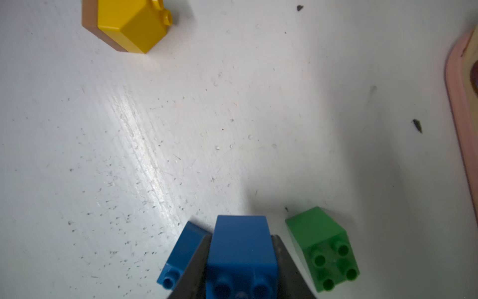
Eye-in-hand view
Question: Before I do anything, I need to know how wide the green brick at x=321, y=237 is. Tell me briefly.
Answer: Somewhere near 3.3 centimeters.

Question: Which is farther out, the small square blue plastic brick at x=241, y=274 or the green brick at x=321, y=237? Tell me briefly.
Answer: The green brick, I'd say.

